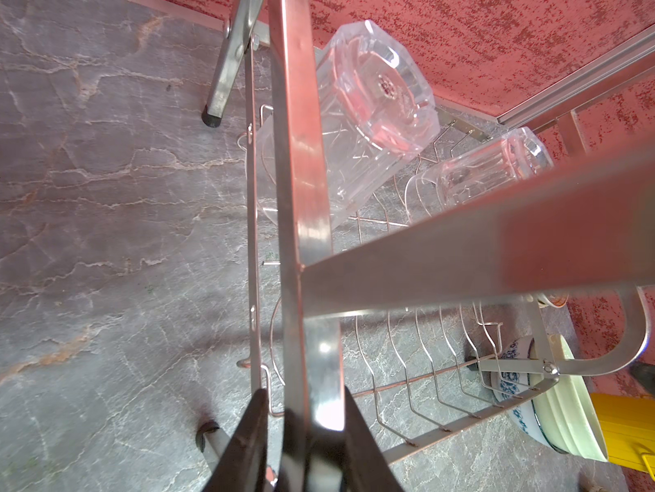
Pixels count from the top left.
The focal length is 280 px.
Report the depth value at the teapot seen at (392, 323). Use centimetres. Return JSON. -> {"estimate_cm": null}
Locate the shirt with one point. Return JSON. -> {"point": null}
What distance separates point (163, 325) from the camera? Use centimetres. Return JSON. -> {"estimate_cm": 17.6}
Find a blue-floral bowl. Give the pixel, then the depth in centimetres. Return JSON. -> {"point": [511, 378], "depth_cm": 33.6}
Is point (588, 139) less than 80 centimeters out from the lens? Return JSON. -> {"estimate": true}
